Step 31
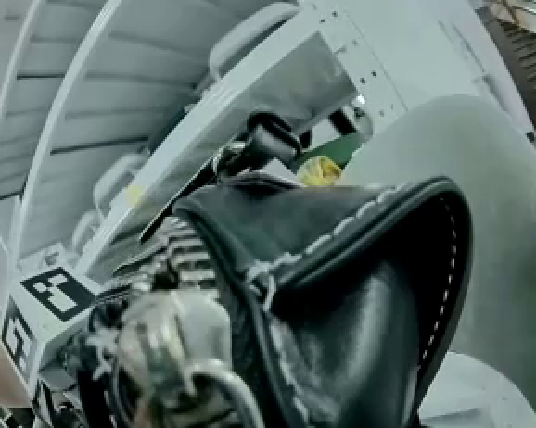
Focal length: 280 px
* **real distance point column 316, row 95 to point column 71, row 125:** 830 mm.
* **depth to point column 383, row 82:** 426 mm.
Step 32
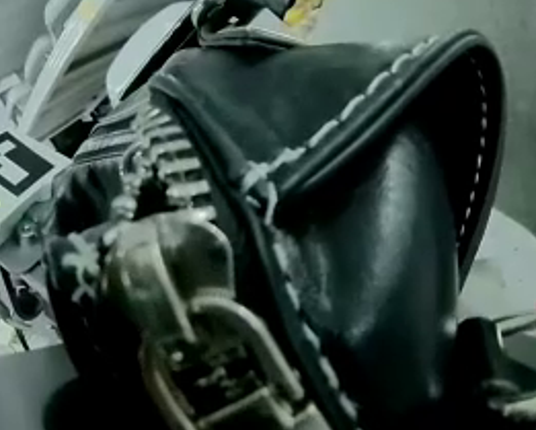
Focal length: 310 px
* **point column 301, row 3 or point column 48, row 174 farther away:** Point column 301, row 3.
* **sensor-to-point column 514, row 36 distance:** 124 mm.
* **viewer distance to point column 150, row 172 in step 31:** 685 mm.
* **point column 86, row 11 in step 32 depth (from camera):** 539 mm.
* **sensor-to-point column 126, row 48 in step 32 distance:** 530 mm.
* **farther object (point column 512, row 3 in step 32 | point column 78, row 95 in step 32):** Point column 78, row 95 in step 32.
